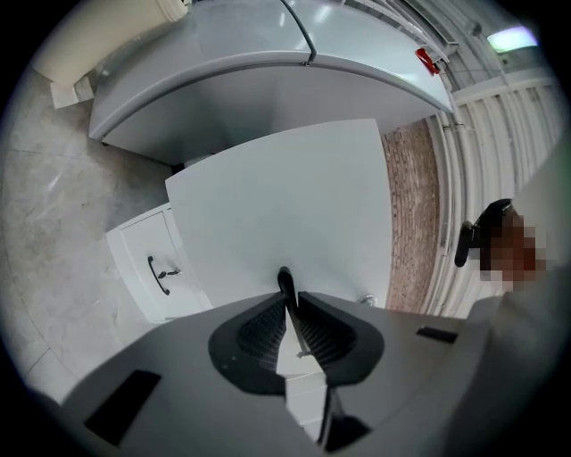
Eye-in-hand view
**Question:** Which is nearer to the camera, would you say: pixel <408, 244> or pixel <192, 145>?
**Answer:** Pixel <192, 145>, I think.

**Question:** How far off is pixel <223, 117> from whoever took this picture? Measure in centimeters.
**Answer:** About 37.1 centimeters from the camera.

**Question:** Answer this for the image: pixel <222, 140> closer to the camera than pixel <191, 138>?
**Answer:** Nope.

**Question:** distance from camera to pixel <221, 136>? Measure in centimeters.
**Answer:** About 49.9 centimeters from the camera.

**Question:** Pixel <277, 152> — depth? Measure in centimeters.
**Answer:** Looks like 10.1 centimeters.

